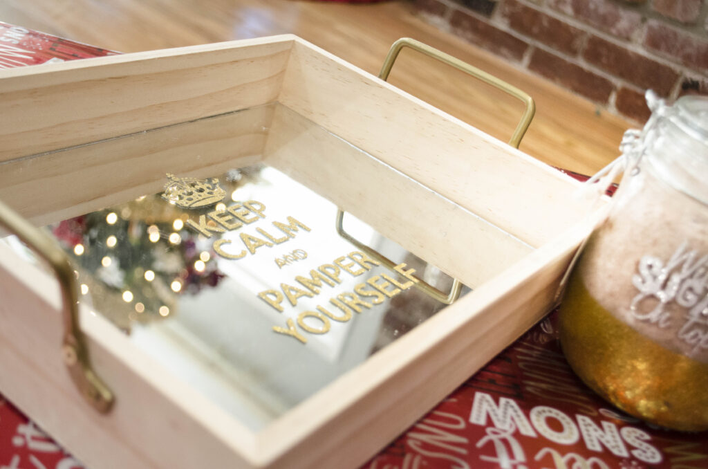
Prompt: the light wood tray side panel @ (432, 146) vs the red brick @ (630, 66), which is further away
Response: the red brick

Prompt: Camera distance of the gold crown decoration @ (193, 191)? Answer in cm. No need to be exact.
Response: roughly 80 cm

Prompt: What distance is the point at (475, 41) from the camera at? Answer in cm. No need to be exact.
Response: roughly 190 cm

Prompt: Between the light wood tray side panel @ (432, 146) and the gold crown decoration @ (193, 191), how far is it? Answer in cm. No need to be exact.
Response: roughly 21 cm

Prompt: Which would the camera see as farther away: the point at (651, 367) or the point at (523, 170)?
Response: the point at (523, 170)

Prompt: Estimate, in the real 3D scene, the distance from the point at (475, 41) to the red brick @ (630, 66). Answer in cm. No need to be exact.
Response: roughly 31 cm

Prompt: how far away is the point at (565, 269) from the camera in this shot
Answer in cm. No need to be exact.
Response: roughly 75 cm

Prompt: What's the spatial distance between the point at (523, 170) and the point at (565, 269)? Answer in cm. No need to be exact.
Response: roughly 12 cm

